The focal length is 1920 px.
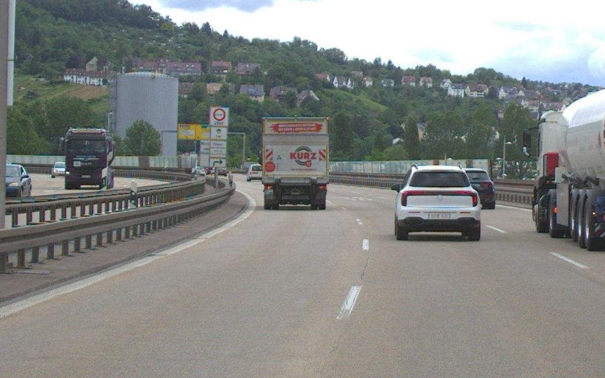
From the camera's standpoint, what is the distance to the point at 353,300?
22.3 m

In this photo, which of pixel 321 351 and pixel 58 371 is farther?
pixel 321 351

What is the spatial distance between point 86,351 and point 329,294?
25.7 ft

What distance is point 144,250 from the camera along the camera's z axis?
34.0 meters

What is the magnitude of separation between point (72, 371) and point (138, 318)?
206 inches

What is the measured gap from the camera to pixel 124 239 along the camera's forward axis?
37090 mm

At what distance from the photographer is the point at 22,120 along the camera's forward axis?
89.2ft

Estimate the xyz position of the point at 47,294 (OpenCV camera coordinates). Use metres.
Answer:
(-3.11, 1.28, 23.59)

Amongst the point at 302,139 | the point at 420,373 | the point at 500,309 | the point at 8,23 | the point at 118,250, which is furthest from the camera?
the point at 302,139

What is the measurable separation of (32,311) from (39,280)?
4610mm

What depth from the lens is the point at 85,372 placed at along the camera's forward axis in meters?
14.5

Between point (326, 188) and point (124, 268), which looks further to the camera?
point (326, 188)

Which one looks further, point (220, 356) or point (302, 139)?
point (302, 139)

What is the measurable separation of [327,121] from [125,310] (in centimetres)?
5193

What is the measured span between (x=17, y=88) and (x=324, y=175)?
45.7 m

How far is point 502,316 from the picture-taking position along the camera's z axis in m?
19.9

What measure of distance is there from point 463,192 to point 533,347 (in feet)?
81.5

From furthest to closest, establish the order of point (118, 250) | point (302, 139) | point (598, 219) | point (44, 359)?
point (302, 139), point (598, 219), point (118, 250), point (44, 359)

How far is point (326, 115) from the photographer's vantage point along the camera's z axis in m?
72.4

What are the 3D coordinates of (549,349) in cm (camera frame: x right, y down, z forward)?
(210, 135, 1630)

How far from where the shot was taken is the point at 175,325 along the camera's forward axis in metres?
19.0

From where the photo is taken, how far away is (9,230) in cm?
2648

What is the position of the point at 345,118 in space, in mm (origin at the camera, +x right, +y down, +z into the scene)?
(1602, -2638, 72160)
